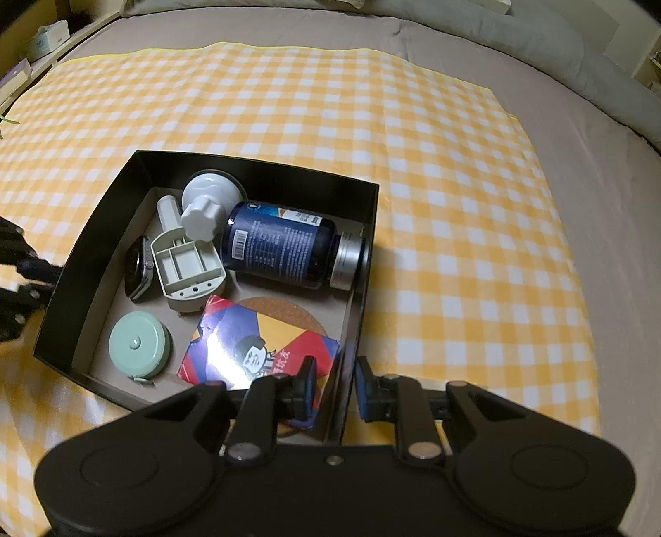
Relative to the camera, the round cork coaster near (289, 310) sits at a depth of 0.221 metres.
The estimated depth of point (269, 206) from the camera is 0.204 metres.
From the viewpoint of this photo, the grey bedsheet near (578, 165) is 0.406 metres away.
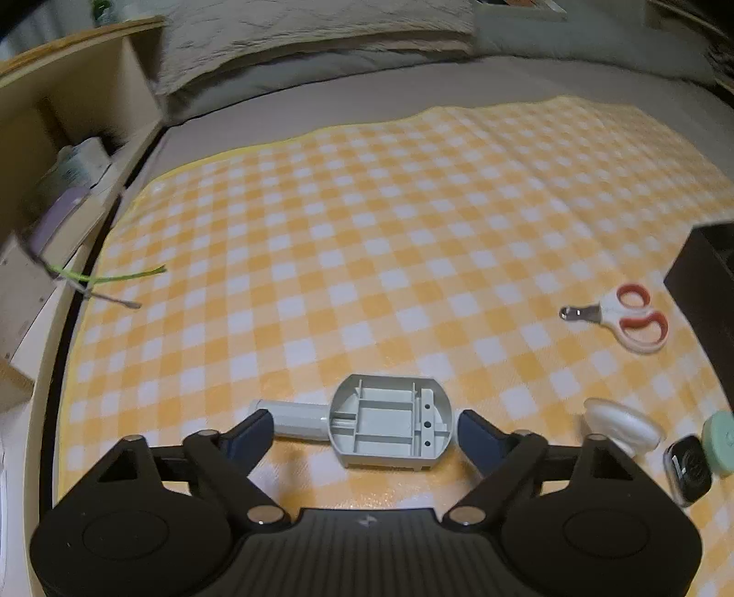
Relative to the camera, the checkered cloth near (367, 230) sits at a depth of 0.294 metres.
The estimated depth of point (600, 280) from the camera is 0.239 metres.
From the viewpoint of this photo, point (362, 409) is 0.175 metres away.
